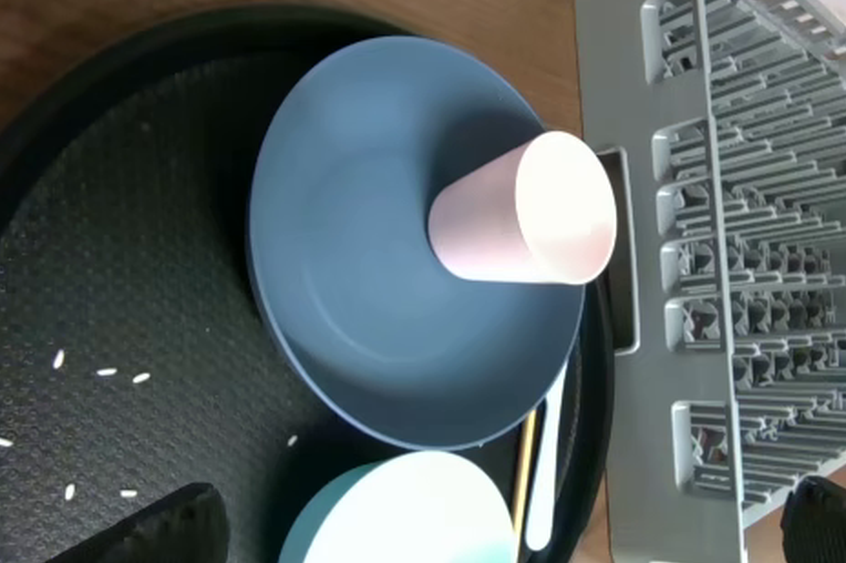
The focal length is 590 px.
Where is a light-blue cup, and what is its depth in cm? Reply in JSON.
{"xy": [400, 543], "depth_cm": 30.6}
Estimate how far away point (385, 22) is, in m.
0.31
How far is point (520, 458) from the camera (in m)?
0.38
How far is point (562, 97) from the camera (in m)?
0.44
